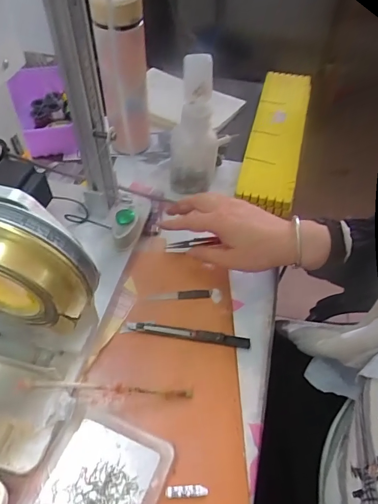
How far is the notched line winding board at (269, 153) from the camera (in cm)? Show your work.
Edge pixels: (285, 73), (262, 208)
True size parallel to the image plane ≈ 22.8 cm
Apparent size = √((285 − 262)² + (208 − 73)²) = 137 px
Focal length ≈ 400 px
Depth = focal length × true size / apparent size = 400 × 22.8 / 137 = 66.6 cm
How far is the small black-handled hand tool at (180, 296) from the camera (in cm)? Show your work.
Edge pixels: (149, 296), (221, 300)
True size parallel to the image plane ≈ 8.7 cm
Apparent size = √((221 − 149)² + (300 − 296)²) = 72 px
Depth = focal length × true size / apparent size = 400 × 8.7 / 72 = 48.3 cm
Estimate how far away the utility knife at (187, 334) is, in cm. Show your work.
Edge pixels: (126, 324), (250, 344)
True size parallel to the image plane ≈ 14.1 cm
Apparent size = √((250 − 126)² + (344 − 324)²) = 126 px
Depth = focal length × true size / apparent size = 400 × 14.1 / 126 = 44.8 cm
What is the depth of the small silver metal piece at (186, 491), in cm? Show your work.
Edge pixels: (165, 493), (208, 491)
True size parallel to the image plane ≈ 3.8 cm
Apparent size = √((208 − 165)² + (493 − 491)²) = 43 px
Depth = focal length × true size / apparent size = 400 × 3.8 / 43 = 35.3 cm
